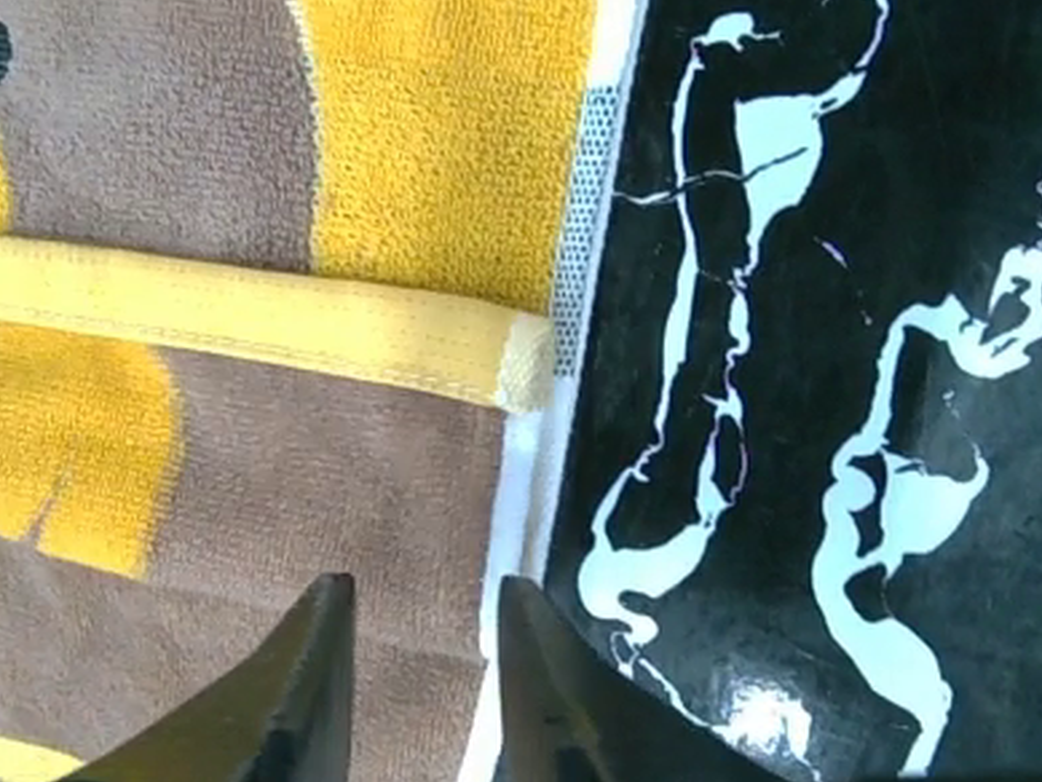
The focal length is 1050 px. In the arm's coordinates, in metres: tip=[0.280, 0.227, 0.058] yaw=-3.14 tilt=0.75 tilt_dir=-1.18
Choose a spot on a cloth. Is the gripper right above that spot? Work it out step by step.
Cloth: pixel (79, 180)
Going straight down, the gripper lands at: (486, 550)
Error right in the image ≈ -0.080 m
Error up in the image ≈ 0.063 m
Image right, in the arm's axes = (cos(yaw), sin(yaw)) = (cos(-3.14), sin(-3.14)) = (-1.000, -0.002)
Image up, in the arm's axes = (-sin(yaw), cos(yaw)) = (0.002, -1.000)
Move = error right * image right + error up * image up = -0.080 * (-1.000, -0.002) + 0.063 * (0.002, -1.000) = (0.080, -0.063) m
Target = tip + move = (0.280, 0.227) + (0.080, -0.063) = (0.360, 0.164) m
Distance to move = sqrt(0.080^2 + (-0.063)^2) = 0.102 m
Lined up (within 0.02 m)? 0.102 >= 0.02, so no
